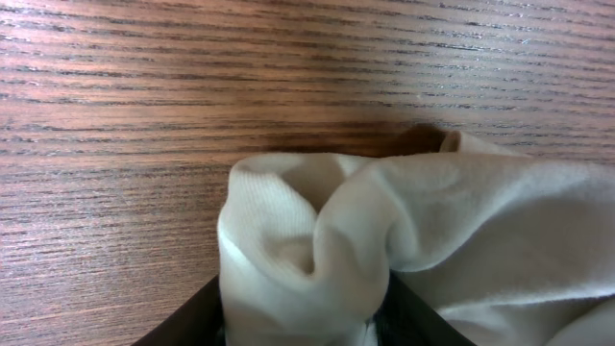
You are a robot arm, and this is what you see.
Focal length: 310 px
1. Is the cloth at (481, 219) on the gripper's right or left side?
right
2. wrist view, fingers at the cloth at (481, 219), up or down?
up
